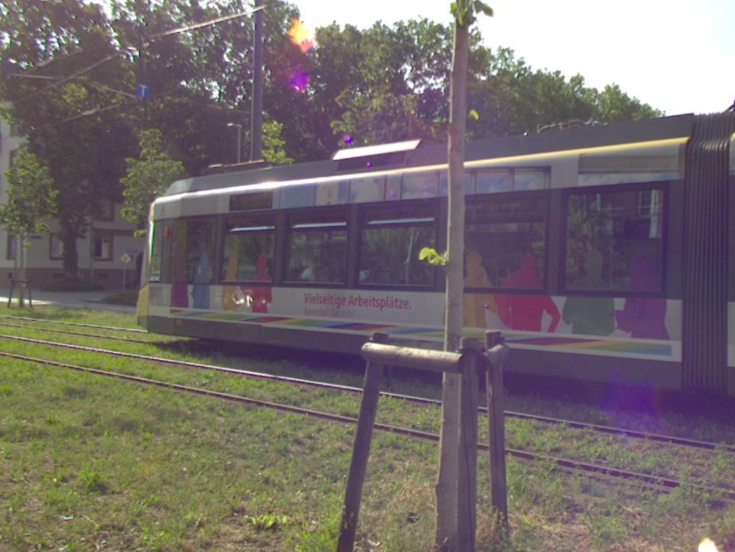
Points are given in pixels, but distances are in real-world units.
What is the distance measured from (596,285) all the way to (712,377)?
5.39 ft

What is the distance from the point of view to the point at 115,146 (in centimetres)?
5525

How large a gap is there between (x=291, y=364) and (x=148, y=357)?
3.39m

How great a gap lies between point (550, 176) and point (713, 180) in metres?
2.03

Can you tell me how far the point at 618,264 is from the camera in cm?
849

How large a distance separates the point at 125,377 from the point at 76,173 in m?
43.4

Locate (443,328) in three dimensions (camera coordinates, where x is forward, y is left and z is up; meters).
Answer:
(10.30, -1.05, -0.68)

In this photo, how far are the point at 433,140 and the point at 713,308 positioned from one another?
15.9 feet

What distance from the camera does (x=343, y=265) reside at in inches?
471

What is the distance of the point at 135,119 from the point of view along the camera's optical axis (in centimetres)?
5368

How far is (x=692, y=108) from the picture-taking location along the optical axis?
8731 millimetres

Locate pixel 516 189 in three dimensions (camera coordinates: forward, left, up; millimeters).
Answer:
(9510, -1906, 1066)

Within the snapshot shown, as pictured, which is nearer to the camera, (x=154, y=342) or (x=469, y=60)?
(x=469, y=60)

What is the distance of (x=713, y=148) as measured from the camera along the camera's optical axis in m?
7.69

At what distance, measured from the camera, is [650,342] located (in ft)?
26.9

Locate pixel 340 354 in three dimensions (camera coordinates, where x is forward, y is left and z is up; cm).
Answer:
(1165, 38, -115)

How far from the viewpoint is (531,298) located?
930cm

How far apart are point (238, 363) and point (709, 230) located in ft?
26.5

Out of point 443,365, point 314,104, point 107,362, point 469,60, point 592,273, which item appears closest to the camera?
point 469,60

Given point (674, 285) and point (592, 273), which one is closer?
point (674, 285)

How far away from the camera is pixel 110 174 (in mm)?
54632

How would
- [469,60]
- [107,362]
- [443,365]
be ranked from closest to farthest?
[469,60] < [443,365] < [107,362]

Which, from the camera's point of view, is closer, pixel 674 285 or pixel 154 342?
pixel 674 285
